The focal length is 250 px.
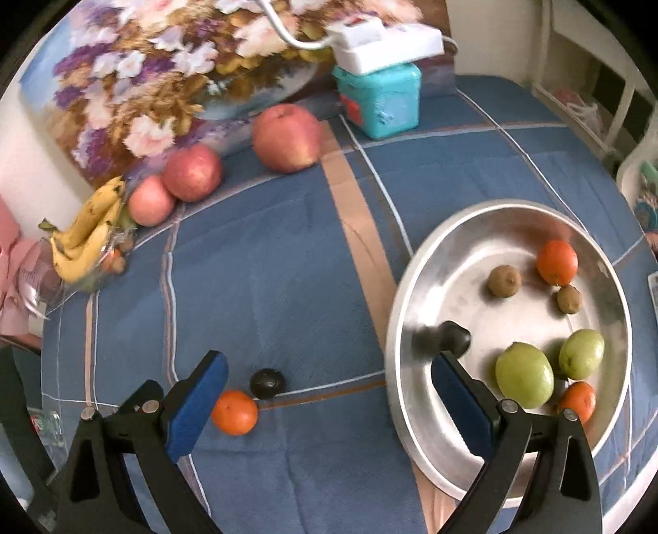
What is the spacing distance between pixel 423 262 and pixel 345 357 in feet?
0.276

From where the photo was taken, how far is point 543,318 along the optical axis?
0.480 feet

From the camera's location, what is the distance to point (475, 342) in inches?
6.16

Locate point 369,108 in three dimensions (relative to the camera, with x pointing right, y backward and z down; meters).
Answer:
(0.041, -0.210, -0.176)

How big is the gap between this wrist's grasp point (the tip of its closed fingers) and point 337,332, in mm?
52

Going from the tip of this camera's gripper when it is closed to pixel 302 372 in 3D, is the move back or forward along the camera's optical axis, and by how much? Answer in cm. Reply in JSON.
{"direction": "forward", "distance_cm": 4.7}

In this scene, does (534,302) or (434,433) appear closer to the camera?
(434,433)

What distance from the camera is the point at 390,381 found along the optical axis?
134mm

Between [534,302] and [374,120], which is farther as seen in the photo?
[374,120]

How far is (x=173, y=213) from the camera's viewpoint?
0.281m

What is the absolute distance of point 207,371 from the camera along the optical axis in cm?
8.7

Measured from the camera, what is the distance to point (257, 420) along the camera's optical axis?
169 millimetres

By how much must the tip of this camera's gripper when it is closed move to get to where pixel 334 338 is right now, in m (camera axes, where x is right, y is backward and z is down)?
(0.003, -0.050, 0.004)

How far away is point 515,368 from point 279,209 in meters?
0.232

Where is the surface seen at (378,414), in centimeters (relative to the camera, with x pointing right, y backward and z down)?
(3.4, -15.4, 9.0)

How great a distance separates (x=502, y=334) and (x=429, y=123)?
0.806 ft

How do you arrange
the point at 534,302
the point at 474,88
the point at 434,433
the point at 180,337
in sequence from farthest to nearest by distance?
the point at 474,88 > the point at 180,337 > the point at 534,302 > the point at 434,433

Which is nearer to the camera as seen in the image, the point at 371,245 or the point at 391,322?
the point at 391,322

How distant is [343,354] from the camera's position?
174mm

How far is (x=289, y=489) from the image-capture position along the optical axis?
14.3 cm

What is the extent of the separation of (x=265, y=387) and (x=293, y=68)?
0.330 meters

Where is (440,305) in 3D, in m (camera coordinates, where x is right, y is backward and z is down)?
(0.081, -0.169, 0.017)

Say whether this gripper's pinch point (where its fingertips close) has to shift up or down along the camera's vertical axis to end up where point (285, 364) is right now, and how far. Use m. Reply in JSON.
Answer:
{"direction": "down", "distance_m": 0.025}

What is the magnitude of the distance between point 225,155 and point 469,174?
302 mm

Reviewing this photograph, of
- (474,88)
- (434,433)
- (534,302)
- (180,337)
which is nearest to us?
(434,433)

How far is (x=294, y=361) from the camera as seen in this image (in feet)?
0.591

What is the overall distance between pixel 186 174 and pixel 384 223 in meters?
0.222
